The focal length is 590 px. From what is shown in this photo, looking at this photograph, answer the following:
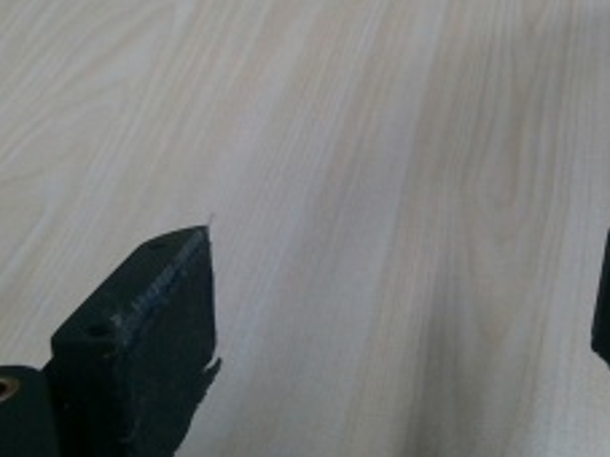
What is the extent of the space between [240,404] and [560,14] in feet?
0.724

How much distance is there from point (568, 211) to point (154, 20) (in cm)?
20.4

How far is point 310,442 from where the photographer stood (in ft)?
0.519

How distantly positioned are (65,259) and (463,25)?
19.2 cm

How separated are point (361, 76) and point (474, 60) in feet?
0.162

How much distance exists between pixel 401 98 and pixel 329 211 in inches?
2.50

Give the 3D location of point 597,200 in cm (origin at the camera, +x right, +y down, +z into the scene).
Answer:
(10.3, -1.0, 19.6)

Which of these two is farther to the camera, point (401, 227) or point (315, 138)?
point (315, 138)

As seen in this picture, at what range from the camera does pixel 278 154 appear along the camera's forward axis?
22.2cm

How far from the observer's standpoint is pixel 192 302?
0.093m

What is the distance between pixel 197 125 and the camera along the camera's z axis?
23.5 centimetres

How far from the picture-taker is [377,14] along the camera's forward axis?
26.9cm

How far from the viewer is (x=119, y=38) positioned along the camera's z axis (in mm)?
274

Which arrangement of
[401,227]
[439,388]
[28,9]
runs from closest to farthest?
[439,388] → [401,227] → [28,9]

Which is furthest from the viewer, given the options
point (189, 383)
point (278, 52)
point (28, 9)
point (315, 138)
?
point (28, 9)

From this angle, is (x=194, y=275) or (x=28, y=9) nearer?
(x=194, y=275)

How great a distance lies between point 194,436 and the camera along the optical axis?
16.3 cm

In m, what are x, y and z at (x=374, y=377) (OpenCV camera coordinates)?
(0.020, 0.043, 0.167)

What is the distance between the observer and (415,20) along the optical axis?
265 mm

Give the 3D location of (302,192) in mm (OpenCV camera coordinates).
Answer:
(0, -13, 210)

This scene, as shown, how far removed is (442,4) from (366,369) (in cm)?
18.5

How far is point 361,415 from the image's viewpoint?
16.1cm

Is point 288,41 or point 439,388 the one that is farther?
point 288,41
